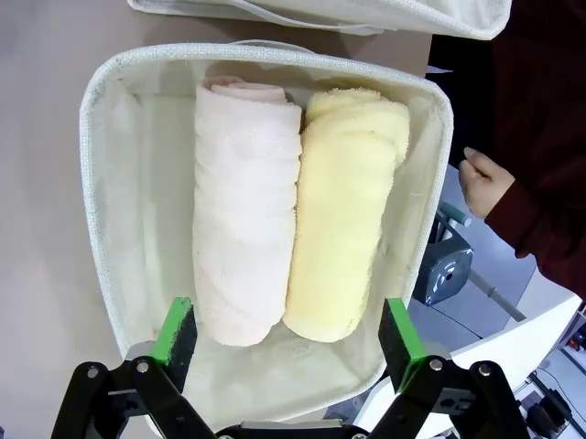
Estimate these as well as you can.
Q: How far from the camera would you say the pink towel at (243, 220) is?
A: The range from the camera to the pink towel at (243, 220) is 8.5 in.
Q: Could you check which is nearer to the camera, the surface at (233, 96) or the surface at (445, 370)?
A: Of the surface at (233, 96) and the surface at (445, 370), the shallower in depth is the surface at (445, 370).
Q: Distance of the surface at (190, 418) relative to the pink towel at (243, 220)?
A: Measured in 3D, the distance from the pink towel at (243, 220) to the surface at (190, 418) is 6.1 in.
Q: quick q: the yellow towel at (343, 220) under 17 in from the cam? (Y/N)
A: Y
Q: Please determine how far apart the surface at (66, 367) and the yellow towel at (343, 220) are.
A: In the real scene, the surface at (66, 367) and the yellow towel at (343, 220) are separated by 14.1 in, point to point.
Q: I need to know which is nearer the camera, the surface at (66, 367) or the surface at (190, 418).
A: Between the surface at (66, 367) and the surface at (190, 418), the one closer to the camera is the surface at (190, 418).
Q: What depth does the camera see the surface at (422, 347) at?
A: The camera is separated from the surface at (422, 347) by 4.1 in.
